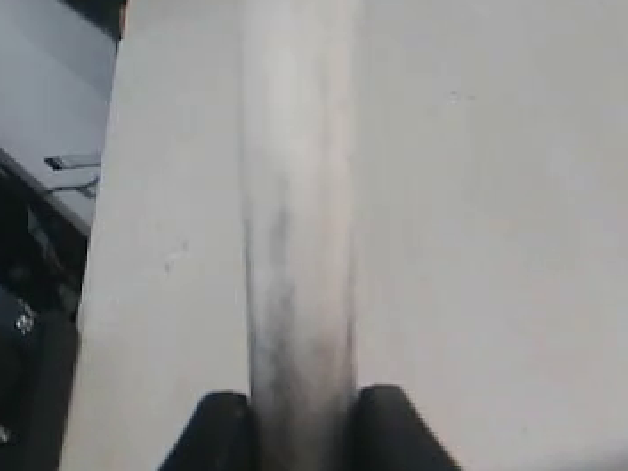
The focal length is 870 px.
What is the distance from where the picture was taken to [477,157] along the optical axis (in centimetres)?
47.0

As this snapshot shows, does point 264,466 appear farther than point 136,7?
No

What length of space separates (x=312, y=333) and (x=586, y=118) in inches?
15.02

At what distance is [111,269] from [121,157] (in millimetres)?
114

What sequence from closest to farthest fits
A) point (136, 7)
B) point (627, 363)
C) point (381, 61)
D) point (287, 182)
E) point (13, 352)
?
point (287, 182)
point (627, 363)
point (13, 352)
point (381, 61)
point (136, 7)

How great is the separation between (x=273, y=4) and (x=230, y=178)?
1.555ft

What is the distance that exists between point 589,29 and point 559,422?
0.238m

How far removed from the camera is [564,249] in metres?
0.408

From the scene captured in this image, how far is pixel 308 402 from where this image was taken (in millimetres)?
106

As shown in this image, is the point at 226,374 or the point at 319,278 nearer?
the point at 319,278

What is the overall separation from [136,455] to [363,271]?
0.151m

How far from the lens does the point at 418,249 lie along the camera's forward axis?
1.475 ft

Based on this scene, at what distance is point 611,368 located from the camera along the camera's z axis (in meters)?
0.362

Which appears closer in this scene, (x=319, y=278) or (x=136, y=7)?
(x=319, y=278)

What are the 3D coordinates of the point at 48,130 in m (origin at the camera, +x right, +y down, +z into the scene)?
(-0.477, -0.189, 1.562)

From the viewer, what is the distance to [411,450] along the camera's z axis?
0.098 metres

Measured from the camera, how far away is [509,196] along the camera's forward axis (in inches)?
17.43

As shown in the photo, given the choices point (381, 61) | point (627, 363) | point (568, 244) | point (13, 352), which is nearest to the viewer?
point (627, 363)

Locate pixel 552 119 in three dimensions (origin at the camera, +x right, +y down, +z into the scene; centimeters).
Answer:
(12.4, -6.1, 46.2)

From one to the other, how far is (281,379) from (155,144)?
54.4 cm

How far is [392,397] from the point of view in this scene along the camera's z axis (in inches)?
4.44

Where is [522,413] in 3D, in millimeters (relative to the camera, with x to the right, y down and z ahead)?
(86, 73, 368)

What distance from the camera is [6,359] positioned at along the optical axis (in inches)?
19.02
